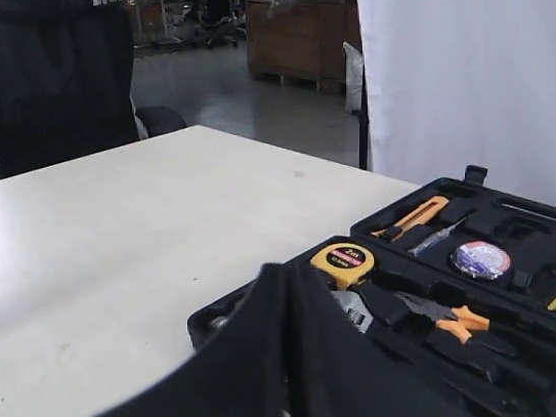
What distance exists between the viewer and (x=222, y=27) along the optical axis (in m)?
5.658

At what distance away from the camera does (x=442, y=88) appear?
107.6 cm

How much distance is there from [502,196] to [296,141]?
237.4cm

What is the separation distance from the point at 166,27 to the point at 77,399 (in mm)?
5626

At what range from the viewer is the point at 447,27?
103.0 cm

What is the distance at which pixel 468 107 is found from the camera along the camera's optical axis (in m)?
1.042

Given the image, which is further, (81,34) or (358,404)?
(81,34)

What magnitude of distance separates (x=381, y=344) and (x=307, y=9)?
12.150 ft

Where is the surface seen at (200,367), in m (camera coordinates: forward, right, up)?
(0.073, -0.011, -0.022)

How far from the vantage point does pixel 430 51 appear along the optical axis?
3.537ft

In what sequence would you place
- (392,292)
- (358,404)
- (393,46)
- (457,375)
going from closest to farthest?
(358,404) → (457,375) → (392,292) → (393,46)

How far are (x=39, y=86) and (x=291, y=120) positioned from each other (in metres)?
2.169

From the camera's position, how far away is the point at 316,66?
3.884 meters

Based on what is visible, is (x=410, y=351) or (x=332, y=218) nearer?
(x=410, y=351)

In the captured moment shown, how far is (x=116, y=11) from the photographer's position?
4.715 ft

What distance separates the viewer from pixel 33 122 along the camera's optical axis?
137.7 centimetres

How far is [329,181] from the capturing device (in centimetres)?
78.8

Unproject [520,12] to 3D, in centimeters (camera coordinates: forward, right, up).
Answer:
(90.7, 44.1, 35.6)

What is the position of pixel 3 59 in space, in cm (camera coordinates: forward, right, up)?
(128.8, -70.7, 38.3)

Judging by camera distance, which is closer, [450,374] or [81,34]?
[450,374]

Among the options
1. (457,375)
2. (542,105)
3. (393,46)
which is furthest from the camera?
(393,46)

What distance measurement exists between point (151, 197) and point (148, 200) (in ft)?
0.040

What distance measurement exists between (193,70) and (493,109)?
4164mm
